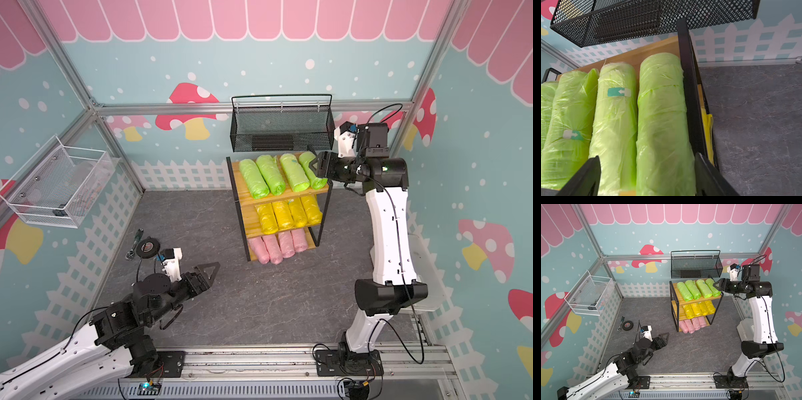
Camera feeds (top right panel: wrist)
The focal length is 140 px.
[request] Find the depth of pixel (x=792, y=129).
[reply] 451 millimetres
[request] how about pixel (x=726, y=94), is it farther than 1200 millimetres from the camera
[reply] Nope
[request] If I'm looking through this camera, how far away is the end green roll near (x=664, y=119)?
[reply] 132 millimetres
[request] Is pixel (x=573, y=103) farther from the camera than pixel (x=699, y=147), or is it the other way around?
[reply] Pixel (x=573, y=103)
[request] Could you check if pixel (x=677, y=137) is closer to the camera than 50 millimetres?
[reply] Nope
